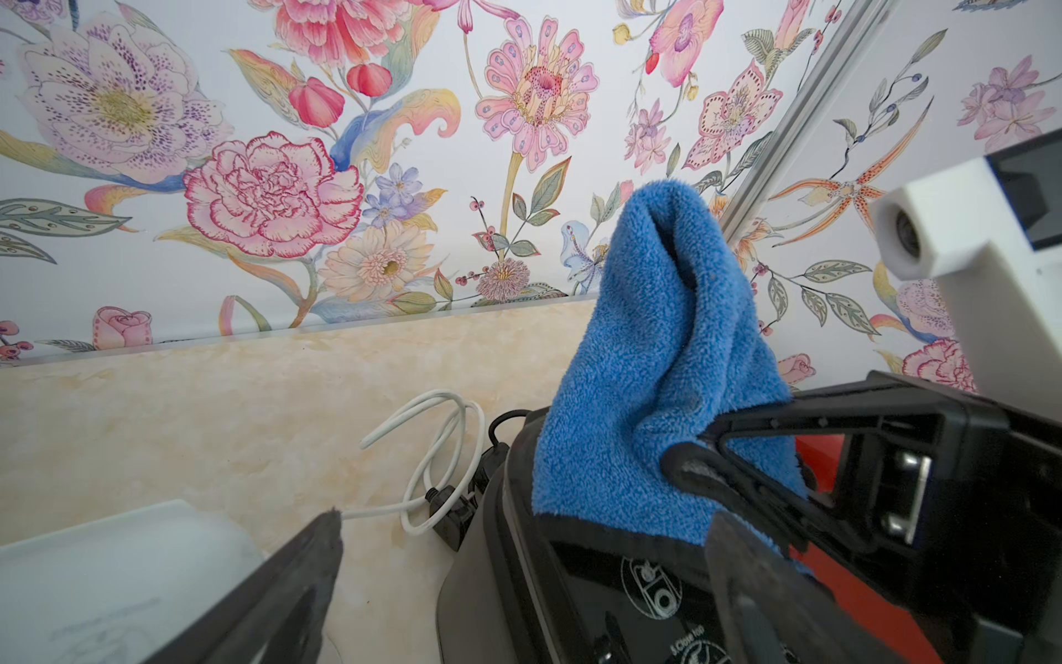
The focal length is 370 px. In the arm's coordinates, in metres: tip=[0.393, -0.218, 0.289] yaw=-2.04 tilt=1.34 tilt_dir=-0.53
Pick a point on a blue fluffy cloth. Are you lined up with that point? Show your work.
Blue fluffy cloth: at (660, 367)
Where the gripper would land if lowered straight down: below the image
Offset right in the image ~ 0.046 m
Offset up in the image ~ 0.053 m
Image right, in the arm's axes = (cos(yaw), sin(yaw)) = (cos(-2.04), sin(-2.04)) = (-0.452, -0.892)
Image up, in the arm's axes = (-sin(yaw), cos(yaw)) = (0.892, -0.452)
Move = offset right * image right + offset up * image up = 0.046 * (-0.452, -0.892) + 0.053 * (0.892, -0.452) = (0.026, -0.065) m
New position = tip + move = (0.393, -0.218) + (0.026, -0.065) = (0.419, -0.283) m
Length of the move = sqrt(0.026**2 + (-0.065)**2) = 0.070 m
Lined up (within 0.02 m)? 0.070 >= 0.02, so no
